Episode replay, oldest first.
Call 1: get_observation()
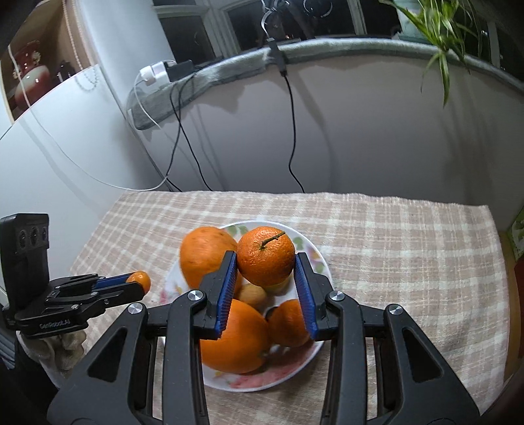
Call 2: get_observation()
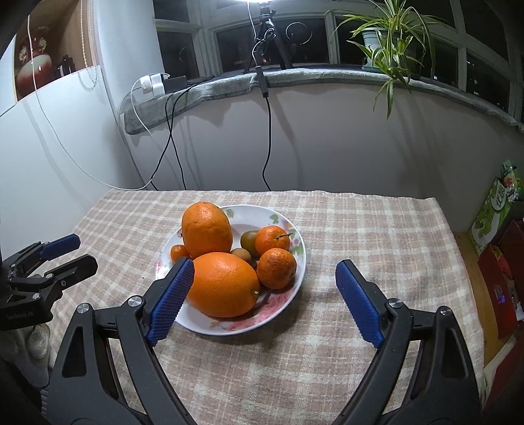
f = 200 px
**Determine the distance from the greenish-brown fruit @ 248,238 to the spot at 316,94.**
31.5 cm.

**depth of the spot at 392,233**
24.2 cm.

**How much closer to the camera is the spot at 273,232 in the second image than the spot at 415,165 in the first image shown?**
10.5 cm.

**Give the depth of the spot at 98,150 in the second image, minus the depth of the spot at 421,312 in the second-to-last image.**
30.4 cm.

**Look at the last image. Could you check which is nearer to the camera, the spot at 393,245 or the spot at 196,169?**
The spot at 393,245.

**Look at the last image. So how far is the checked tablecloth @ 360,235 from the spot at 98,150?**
67.9 cm.

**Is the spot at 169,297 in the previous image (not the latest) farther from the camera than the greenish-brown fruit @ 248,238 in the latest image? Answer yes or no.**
No.

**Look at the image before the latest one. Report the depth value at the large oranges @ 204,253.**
15.6 cm.

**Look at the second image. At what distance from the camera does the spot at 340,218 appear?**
28.1 cm.

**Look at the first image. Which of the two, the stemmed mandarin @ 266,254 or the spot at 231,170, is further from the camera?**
The spot at 231,170.

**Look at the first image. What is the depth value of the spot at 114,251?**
31.5 cm.

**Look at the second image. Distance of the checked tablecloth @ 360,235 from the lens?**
24.9 cm.

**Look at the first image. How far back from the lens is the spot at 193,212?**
32.4 cm.

